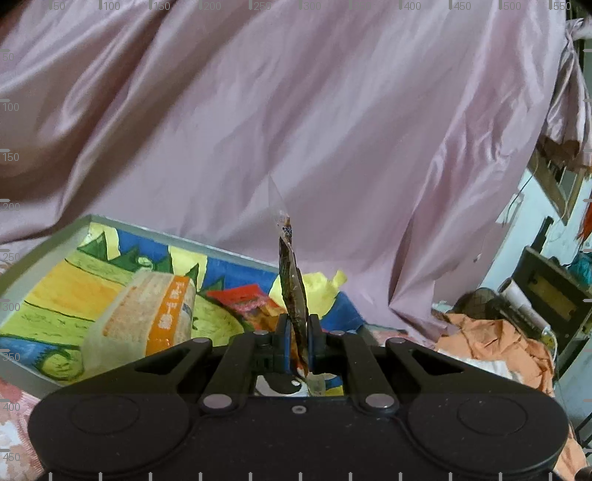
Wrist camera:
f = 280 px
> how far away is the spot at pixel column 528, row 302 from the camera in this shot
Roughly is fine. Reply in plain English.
Somewhere near 25 inches.
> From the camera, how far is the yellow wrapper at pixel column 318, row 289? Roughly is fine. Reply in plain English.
Looks like 15 inches.
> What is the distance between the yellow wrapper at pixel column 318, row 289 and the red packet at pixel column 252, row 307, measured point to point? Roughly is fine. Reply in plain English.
Looks like 4 inches.
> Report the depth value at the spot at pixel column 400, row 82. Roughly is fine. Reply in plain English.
Close to 13 inches.
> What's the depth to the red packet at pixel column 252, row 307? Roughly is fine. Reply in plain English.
The red packet at pixel column 252, row 307 sits about 12 inches away.
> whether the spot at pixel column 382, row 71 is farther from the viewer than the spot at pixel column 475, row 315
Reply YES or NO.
NO
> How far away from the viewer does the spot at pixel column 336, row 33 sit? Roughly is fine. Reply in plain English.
It's about 12 inches away.
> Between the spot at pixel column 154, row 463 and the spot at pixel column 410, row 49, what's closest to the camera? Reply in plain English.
That would be the spot at pixel column 154, row 463.
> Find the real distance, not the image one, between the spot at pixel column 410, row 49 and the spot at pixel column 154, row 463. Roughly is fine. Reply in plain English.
It comes to 19 inches.
